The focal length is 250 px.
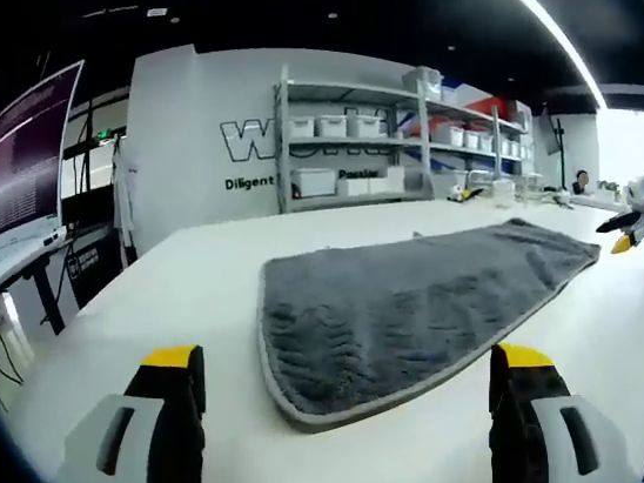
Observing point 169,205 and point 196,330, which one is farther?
point 169,205

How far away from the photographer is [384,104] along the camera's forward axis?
274.3 centimetres

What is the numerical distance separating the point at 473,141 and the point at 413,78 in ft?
3.840

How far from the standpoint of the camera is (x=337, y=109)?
2.718 meters

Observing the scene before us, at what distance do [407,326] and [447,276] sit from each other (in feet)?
0.434

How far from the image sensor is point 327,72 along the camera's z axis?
2559 mm

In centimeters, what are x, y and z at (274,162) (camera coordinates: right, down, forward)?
(-53.6, -86.3, 263.0)

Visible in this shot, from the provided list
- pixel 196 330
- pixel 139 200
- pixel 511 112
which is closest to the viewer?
pixel 196 330

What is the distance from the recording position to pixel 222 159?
7.999ft

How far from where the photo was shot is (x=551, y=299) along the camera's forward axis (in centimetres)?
20.6

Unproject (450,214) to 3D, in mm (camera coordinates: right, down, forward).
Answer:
(469, -100, 825)

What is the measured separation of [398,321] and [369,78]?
3.376 meters

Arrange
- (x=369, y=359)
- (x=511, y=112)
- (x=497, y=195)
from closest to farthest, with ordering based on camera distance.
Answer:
(x=369, y=359), (x=497, y=195), (x=511, y=112)

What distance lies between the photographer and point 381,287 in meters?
0.303

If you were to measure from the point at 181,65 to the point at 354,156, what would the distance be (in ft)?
7.990

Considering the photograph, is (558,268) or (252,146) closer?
(558,268)

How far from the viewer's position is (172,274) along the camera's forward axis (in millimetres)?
421

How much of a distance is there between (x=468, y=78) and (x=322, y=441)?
15.428 feet

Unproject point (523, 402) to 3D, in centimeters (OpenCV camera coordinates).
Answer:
(6.6, 5.5, 4.9)

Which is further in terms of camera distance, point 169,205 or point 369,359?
point 169,205

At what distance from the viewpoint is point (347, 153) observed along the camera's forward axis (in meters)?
2.867

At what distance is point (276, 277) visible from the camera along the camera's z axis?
0.353 meters

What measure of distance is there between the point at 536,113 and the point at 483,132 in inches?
89.52
